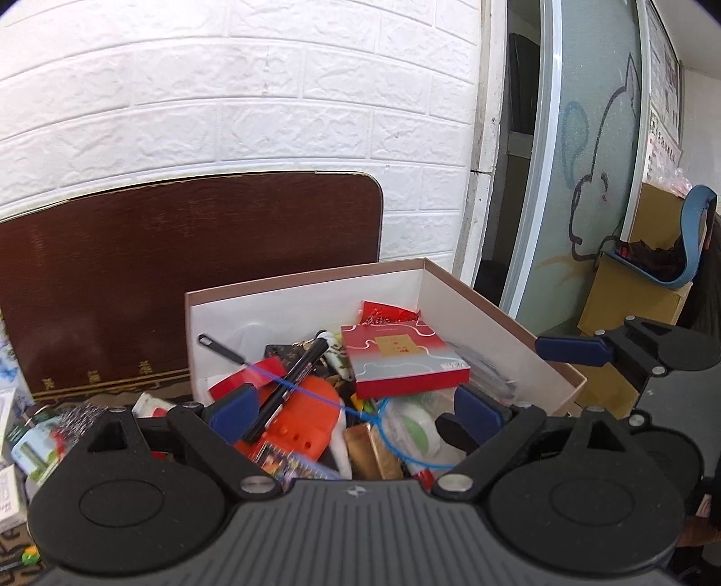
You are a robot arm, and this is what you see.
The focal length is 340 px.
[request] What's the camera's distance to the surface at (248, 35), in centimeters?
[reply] About 26.8 cm
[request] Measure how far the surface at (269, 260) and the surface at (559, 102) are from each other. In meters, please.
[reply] About 0.652 m
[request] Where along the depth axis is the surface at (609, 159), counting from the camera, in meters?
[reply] About 0.705 m
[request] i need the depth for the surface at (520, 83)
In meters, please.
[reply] About 1.380 m
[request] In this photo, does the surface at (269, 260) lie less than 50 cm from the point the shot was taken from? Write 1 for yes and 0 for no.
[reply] 1
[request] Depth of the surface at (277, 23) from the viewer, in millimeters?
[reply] About 274 mm
